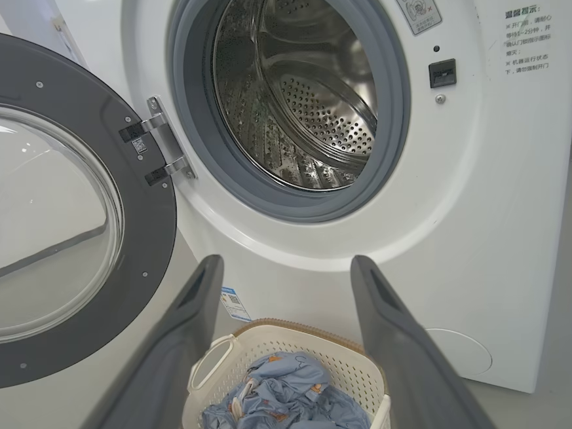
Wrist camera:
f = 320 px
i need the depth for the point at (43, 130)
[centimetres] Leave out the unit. 37.6
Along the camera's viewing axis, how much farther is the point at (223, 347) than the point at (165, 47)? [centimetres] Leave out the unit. 10.8
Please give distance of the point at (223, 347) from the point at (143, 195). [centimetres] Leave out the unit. 27.4
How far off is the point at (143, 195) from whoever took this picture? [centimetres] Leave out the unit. 47.9
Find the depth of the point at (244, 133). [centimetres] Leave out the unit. 56.5
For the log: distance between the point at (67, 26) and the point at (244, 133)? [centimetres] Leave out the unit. 30.2
